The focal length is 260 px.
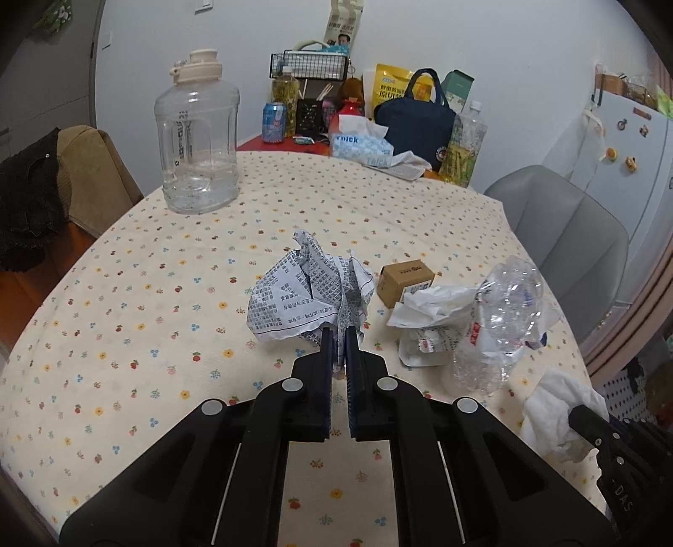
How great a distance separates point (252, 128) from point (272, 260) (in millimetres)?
896

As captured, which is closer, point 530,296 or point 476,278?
point 530,296

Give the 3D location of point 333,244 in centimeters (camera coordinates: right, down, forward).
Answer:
(-0.3, -2.9, 30.6)

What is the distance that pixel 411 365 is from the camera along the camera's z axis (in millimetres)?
188

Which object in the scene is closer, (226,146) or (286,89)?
(226,146)

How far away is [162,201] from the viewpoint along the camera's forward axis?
0.332 m

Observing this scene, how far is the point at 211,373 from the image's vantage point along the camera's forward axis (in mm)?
160

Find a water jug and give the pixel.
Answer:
[198, 135]

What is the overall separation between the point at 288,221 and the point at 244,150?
1.279ft

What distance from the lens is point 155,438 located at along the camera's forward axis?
0.364 feet

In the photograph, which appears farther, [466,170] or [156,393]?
[466,170]

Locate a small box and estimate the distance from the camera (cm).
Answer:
(406, 282), 22.2 cm

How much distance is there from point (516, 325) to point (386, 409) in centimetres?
12.5

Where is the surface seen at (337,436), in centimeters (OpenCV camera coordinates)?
(0.1, 10.8, 14.2)

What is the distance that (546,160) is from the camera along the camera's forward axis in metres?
0.821

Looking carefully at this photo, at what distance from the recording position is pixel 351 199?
40.3cm

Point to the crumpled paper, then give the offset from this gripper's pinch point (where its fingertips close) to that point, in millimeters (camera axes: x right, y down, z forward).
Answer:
[309, 290], offset (-14, -23, 8)

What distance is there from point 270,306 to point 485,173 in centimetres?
115.3

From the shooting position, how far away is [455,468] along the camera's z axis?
4.9 centimetres

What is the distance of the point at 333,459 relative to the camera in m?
0.129
